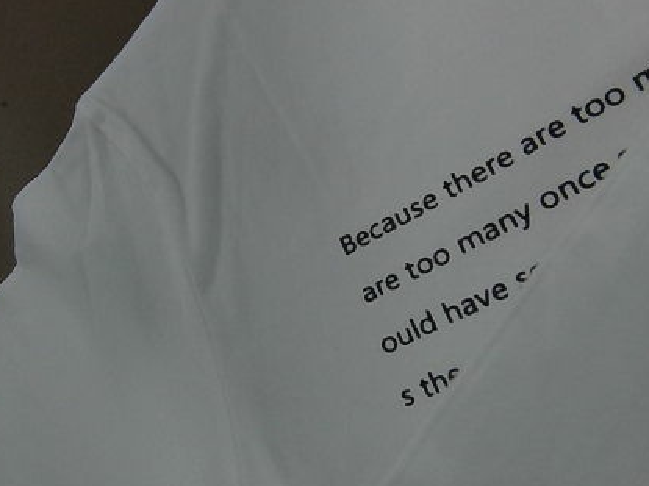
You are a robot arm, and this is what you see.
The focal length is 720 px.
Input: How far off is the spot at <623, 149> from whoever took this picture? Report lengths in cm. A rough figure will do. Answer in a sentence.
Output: Looking through the camera, the spot at <623, 149> is about 27 cm away.
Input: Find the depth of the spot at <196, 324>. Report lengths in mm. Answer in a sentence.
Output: The spot at <196, 324> appears at a camera distance of 342 mm.
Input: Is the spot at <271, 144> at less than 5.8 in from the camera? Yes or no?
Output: No
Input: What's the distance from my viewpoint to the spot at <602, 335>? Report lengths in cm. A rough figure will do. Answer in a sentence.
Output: The range from the camera to the spot at <602, 335> is 23 cm.
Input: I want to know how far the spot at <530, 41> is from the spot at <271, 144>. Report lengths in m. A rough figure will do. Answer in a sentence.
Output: Between the spot at <530, 41> and the spot at <271, 144>, the distance is 0.12 m.
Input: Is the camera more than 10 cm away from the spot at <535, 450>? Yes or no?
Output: Yes
